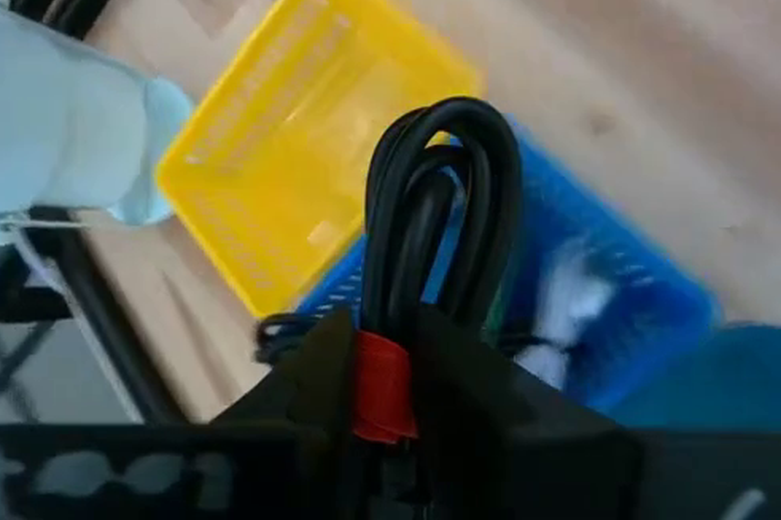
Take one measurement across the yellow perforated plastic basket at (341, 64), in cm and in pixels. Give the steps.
True size ≈ 14.5 cm
Edges: (207, 250), (404, 13)
Size in the image = sqrt((404 - 207)^2 + (250 - 13)^2) = 308 px
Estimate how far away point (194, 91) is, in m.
0.34
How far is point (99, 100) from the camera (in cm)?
29.5
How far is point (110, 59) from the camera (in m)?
0.33
